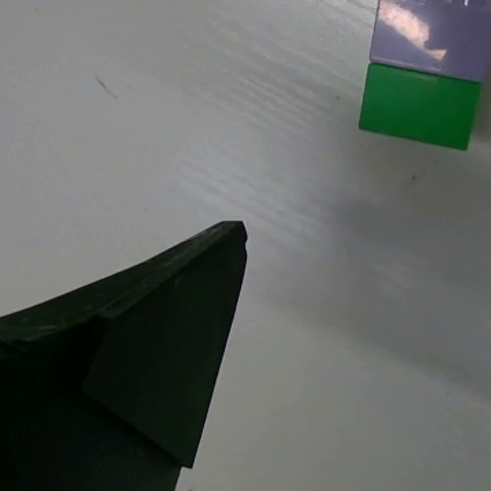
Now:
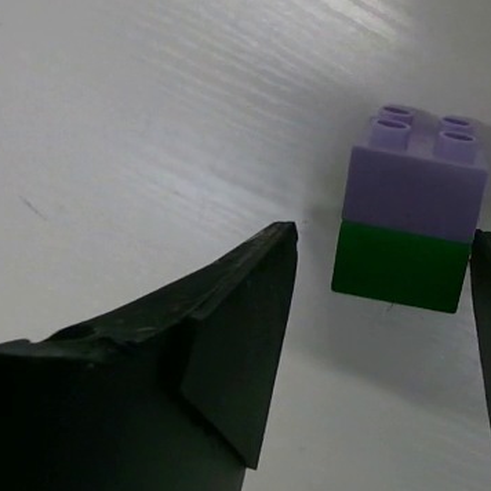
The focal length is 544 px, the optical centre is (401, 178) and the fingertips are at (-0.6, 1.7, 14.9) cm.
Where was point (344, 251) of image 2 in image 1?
[370, 96]
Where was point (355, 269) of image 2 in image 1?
[379, 108]
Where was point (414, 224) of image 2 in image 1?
[430, 63]
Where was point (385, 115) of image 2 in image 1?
out of view
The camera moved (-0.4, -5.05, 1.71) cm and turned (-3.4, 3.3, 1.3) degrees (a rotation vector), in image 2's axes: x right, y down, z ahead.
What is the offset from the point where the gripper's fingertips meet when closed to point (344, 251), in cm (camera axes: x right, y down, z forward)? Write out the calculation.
In image 1: (370, 96)
Lens distortion: small
With the camera's turn undone = (370, 96) rotated by (3.4, -3.3, -1.3) degrees = (336, 63)
Shift in y = 63 − 251 = -188 px
Pixels from centre = 63 − 178 = -115 px
Depth = (focal length × move down − pixels from centre × move ahead) ÷ shift = (544 × (-5.05) − (-115) × 1.71) ÷ (-188) = (-2747.2 − (-196.65)) ÷ (-188) = -2550.55 ÷ (-188) = 13.6 cm
Right of the camera = (x − centre x) × depth ÷ focal length = (344 − 401) × 13.6 ÷ 544 = -1.4 cm
Down from the camera = (y − centre y) × depth ÷ focal length = (251 − 178) × 13.6 ÷ 544 = 1.8 cm
From the fingertips = (right, down, depth) − fingertips = (-1.4, 1.8, 13.6) − (-0.6, 1.7, 14.9) = (-0.8, 0.1, -1.3) cm
If I closed now, would that point be between the fingertips? yes
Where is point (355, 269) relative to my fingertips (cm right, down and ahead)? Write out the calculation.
In image 1: (379, 108)
Lens distortion: small
With the camera's turn undone = (379, 108) rotated by (3.4, -3.3, -1.3) degrees = (345, 75)
Shift in y = 75 − 269 = -194 px
Pixels from centre = 75 − 178 = -103 px
Depth = (focal length × move down − pixels from centre × move ahead) ÷ shift = (544 × (-5.05) − (-103) × 1.71) ÷ (-194) = (-2747.2 − (-176.13)) ÷ (-194) = -2571.07 ÷ (-194) = 13.3 cm
Right of the camera = (x − centre x) × depth ÷ focal length = (355 − 401) × 13.3 ÷ 544 = -1.1 cm
Down from the camera = (y − centre y) × depth ÷ focal length = (269 − 178) × 13.3 ÷ 544 = 2.2 cm
From the fingertips = (right, down, depth) − fingertips = (-1.1, 2.2, 13.3) − (-0.6, 1.7, 14.9) = (-0.5, 0.5, -1.6) cm
If I closed now, would that point be between the fingertips? maybe
